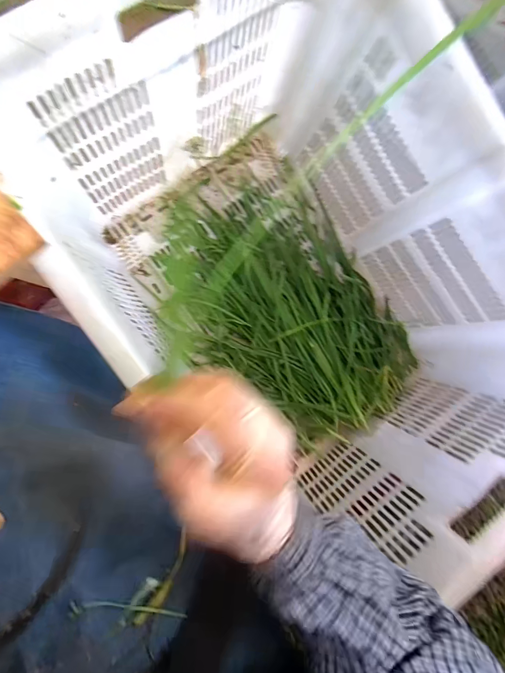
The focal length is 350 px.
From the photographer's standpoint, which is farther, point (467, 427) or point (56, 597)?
point (467, 427)

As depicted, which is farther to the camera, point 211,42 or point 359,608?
point 211,42

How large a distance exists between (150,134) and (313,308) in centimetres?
38.3

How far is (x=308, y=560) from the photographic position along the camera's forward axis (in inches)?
8.56

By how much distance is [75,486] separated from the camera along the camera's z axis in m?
0.251

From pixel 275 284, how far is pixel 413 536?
425 millimetres

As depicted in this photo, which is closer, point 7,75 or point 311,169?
point 7,75

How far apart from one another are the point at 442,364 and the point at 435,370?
0.024 m

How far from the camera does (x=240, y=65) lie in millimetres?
494

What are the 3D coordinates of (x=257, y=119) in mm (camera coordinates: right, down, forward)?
(9, -394, 642)

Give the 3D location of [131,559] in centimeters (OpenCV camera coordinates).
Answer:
(-8.7, 15.9, 25.3)

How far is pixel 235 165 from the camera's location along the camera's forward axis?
2.223 feet

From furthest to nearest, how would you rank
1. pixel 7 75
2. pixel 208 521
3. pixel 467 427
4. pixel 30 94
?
pixel 467 427
pixel 30 94
pixel 7 75
pixel 208 521

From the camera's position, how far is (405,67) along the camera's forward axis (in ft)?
1.332

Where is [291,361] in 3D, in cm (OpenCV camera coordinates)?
(7.2, 4.6, 65.4)

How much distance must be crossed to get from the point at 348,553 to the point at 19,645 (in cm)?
20.9

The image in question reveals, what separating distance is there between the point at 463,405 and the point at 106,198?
0.678 m

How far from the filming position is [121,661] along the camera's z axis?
0.232m

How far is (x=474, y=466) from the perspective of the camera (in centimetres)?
47.9

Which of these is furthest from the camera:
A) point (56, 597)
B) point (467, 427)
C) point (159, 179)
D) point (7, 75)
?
point (159, 179)

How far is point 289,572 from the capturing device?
0.690 ft

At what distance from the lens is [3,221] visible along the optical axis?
6.08 inches

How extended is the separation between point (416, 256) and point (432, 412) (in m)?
0.270
